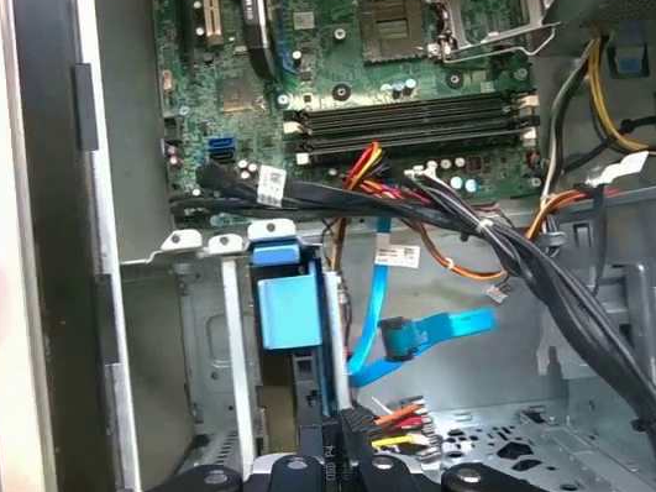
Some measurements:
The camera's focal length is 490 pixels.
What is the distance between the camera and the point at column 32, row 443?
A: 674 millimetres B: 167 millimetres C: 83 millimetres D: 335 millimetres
D
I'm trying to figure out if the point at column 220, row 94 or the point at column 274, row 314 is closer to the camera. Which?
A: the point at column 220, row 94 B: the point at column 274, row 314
B
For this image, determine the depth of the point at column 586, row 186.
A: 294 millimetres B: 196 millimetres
A
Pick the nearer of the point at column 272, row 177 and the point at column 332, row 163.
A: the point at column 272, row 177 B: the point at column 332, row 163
A
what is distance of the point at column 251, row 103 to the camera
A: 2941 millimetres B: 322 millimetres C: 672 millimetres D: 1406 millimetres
B
